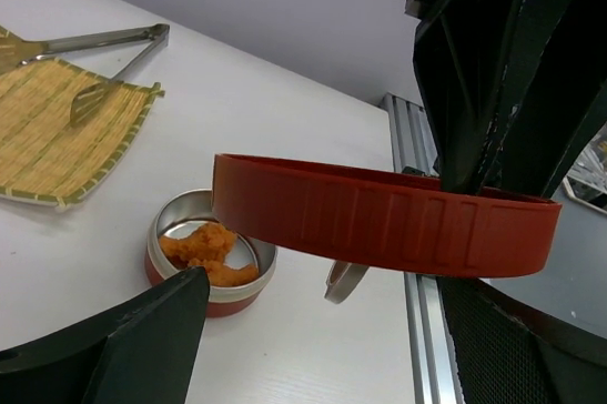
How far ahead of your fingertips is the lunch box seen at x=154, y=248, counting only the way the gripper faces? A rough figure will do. about 5 in
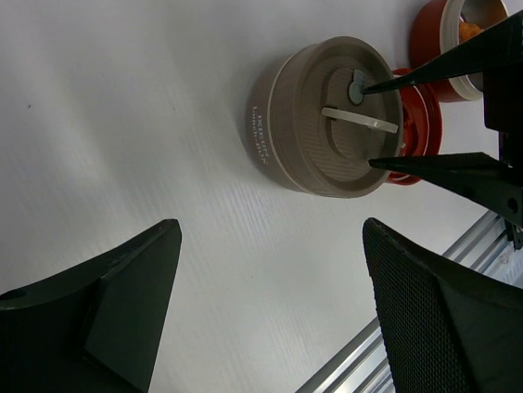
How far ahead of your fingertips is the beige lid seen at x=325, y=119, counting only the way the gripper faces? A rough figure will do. about 4 in
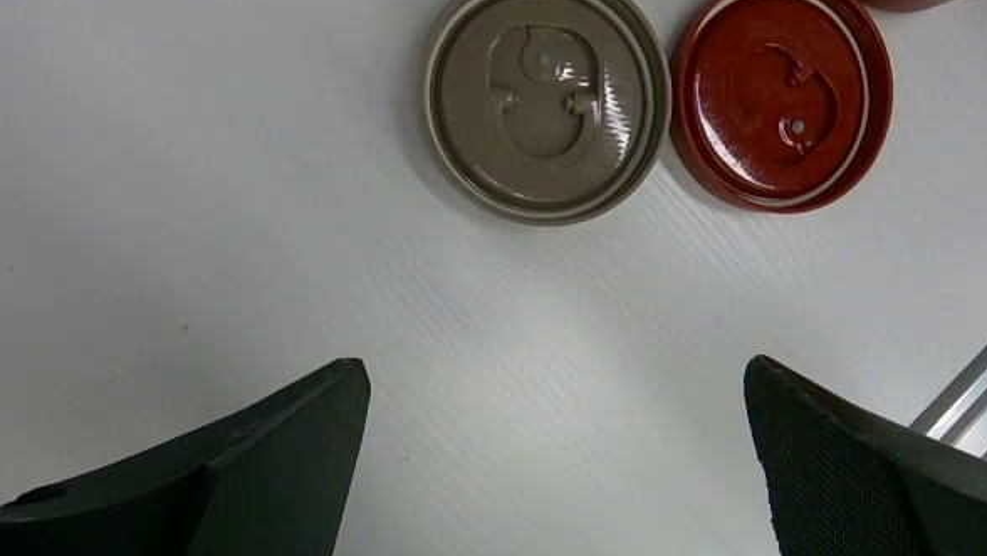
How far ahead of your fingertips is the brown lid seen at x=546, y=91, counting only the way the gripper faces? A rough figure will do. about 7 in
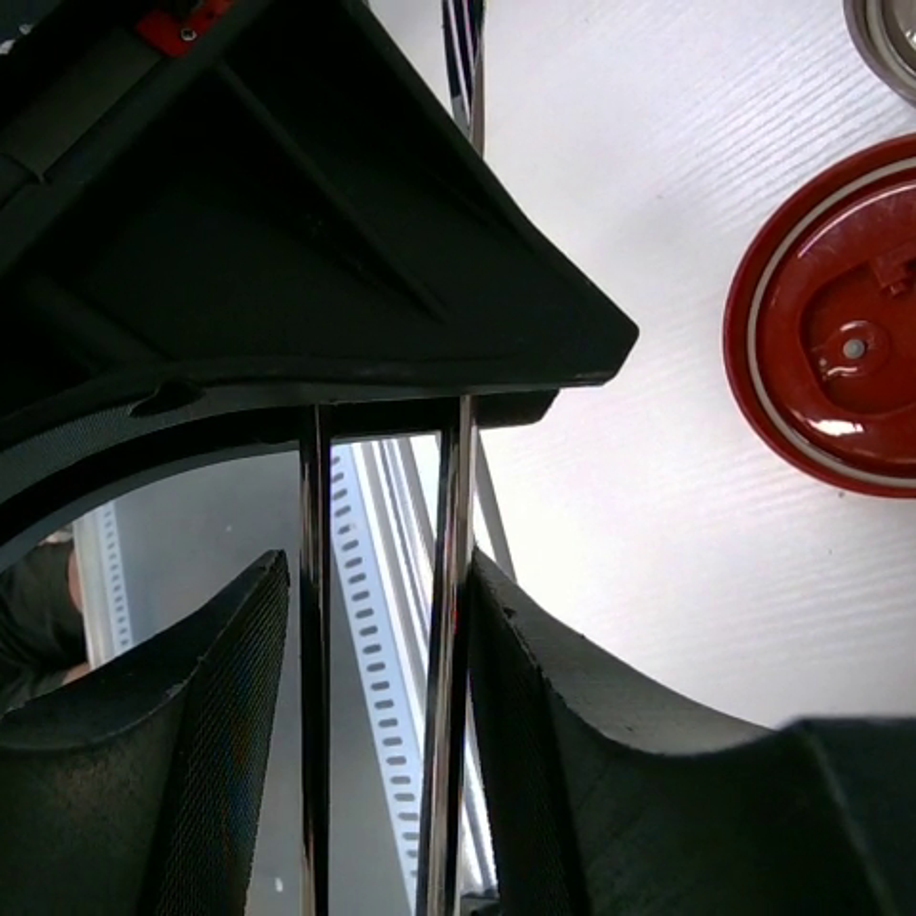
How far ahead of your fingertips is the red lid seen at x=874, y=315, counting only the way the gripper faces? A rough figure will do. about 5 in
